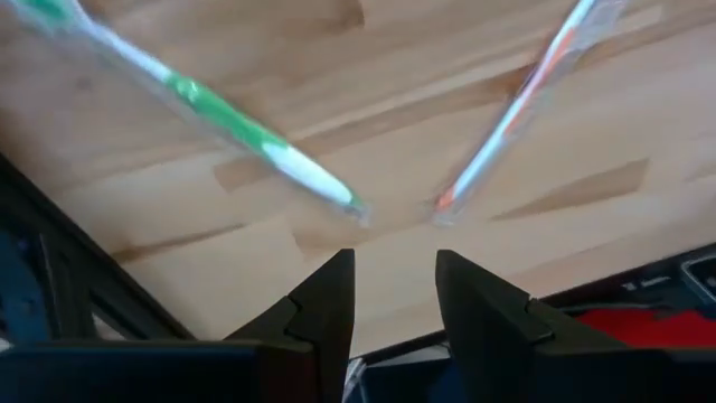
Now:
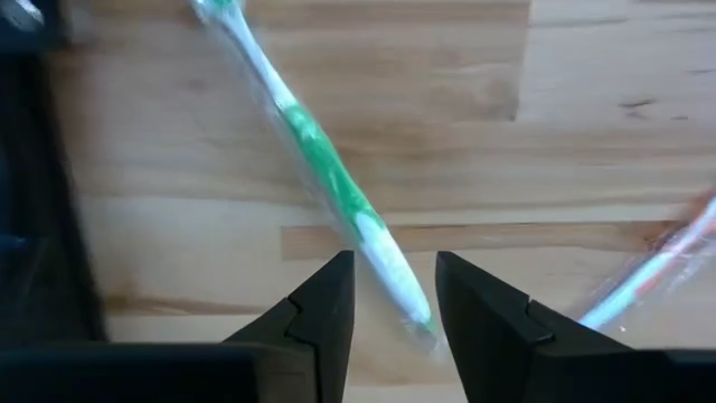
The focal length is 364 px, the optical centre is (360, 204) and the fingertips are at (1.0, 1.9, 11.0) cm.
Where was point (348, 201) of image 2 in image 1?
[249, 136]
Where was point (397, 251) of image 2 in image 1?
[305, 158]
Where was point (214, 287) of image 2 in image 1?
[187, 223]
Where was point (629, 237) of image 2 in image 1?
[494, 90]
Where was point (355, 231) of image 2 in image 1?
[265, 155]
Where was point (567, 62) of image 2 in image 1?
out of view
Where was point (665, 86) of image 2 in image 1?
out of view
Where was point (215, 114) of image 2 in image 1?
[115, 104]
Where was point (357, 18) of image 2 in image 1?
out of view
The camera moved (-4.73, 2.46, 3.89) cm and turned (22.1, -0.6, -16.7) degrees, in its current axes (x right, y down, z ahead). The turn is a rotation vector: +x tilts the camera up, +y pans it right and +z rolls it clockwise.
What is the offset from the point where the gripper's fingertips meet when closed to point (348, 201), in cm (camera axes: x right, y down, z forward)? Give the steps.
In image 1: (249, 136)
Lens distortion: small
With the camera's turn undone = (249, 136) rotated by (-22.1, 0.6, 16.7) degrees = (258, 248)
Disparity in x = 258 - 348 = -90 px
Pixels from centre = 258 - 360 = -102 px
Depth = (focal length * move right - pixels from centre * move ahead) / disparity = (364 * (-4.73) - (-102) * 3.89) / (-90) = (-1721.72 - (-396.78)) / (-90) = -1324.94 / (-90) = 14.7 cm
Right of the camera = (x - centre x) * depth / focal length = (348 - 360) * 14.7 / 364 = -0.5 cm
Down from the camera = (y - centre y) * depth / focal length = (201 - 204) * 14.7 / 364 = -0.1 cm
From the fingertips = (right, down, depth) - fingertips = (-0.5, -0.1, 14.7) - (1.0, 1.9, 11.0) = (-1.5, -2.0, 3.7) cm
Between the fingers? no
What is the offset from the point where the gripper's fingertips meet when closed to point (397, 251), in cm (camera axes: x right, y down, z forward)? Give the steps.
In image 1: (305, 158)
Lens distortion: small
With the camera's turn undone = (305, 158) rotated by (-22.1, 0.6, 16.7) degrees = (303, 285)
Disparity in x = 303 - 397 = -94 px
Pixels from centre = 303 - 360 = -57 px
Depth = (focal length * move right - pixels from centre * move ahead) / disparity = (364 * (-4.73) - (-57) * 3.89) / (-94) = (-1721.72 - (-221.73)) / (-94) = -1499.99 / (-94) = 16.0 cm
Right of the camera = (x - centre x) * depth / focal length = (397 - 360) * 16.0 / 364 = 1.6 cm
Down from the camera = (y - centre y) * depth / focal length = (251 - 204) * 16.0 / 364 = 2.1 cm
From the fingertips = (right, down, depth) - fingertips = (1.6, 2.1, 16.0) - (1.0, 1.9, 11.0) = (0.6, 0.2, 5.0) cm
Between the fingers? no
